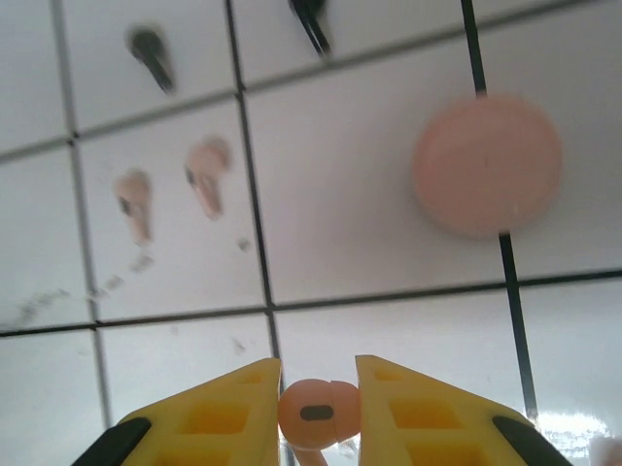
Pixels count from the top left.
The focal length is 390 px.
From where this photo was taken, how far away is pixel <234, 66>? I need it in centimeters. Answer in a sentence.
Pixel <234, 66> has a depth from the camera of 17.6 cm.
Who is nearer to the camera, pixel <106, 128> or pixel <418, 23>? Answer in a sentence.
Checking pixel <106, 128> against pixel <418, 23>, the one with less depth is pixel <418, 23>.
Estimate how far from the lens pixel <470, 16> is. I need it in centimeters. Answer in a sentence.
The distance between the lens and pixel <470, 16> is 14.8 cm.
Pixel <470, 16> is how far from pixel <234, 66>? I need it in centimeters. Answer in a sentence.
The straight-line distance between pixel <234, 66> and pixel <470, 16> is 10.2 cm.
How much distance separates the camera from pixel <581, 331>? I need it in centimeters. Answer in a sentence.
Measured from the camera, pixel <581, 331> is 13.8 cm away.
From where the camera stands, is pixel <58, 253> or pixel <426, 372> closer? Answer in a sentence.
Measured from the camera, the closer of pixel <58, 253> and pixel <426, 372> is pixel <426, 372>.
